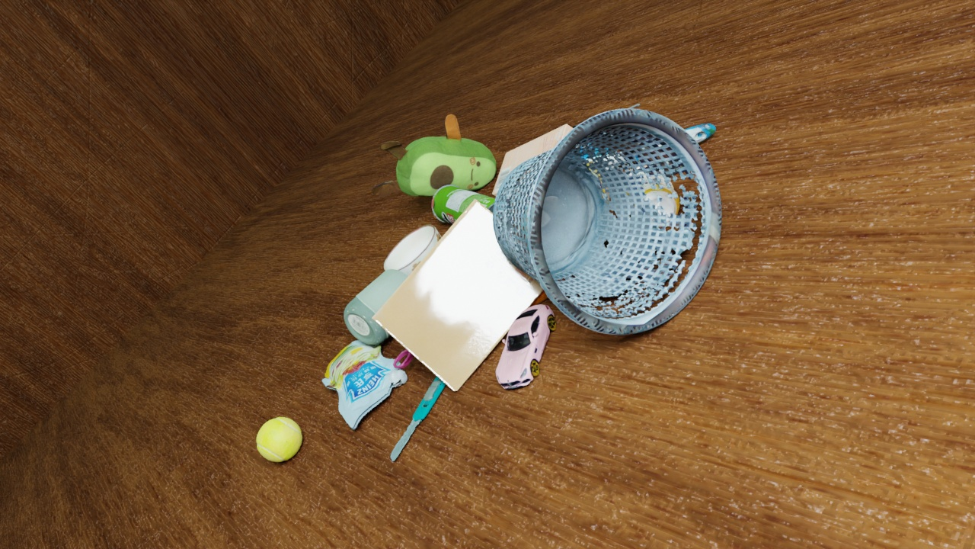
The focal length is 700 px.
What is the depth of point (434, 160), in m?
1.271
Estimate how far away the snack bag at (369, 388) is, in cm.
105.0
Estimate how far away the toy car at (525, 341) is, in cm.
84.5
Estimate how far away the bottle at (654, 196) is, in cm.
89.0
